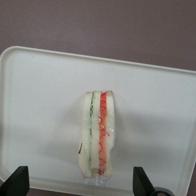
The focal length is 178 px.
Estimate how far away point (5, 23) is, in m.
0.305
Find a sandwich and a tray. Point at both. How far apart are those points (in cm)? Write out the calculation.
Sandwich: pixel (96, 137), depth ≈ 28.6 cm
Tray: pixel (39, 114), depth ≈ 33.2 cm
Gap in the image plane ≈ 11.3 cm
Depth gap = 33.2 − 28.6 = 4.6 cm
Distance = √(gap in the image plane² + depth gap²) = √(11.3² + 4.6²) = 12.2 cm
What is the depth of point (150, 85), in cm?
31.4
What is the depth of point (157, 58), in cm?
30.5
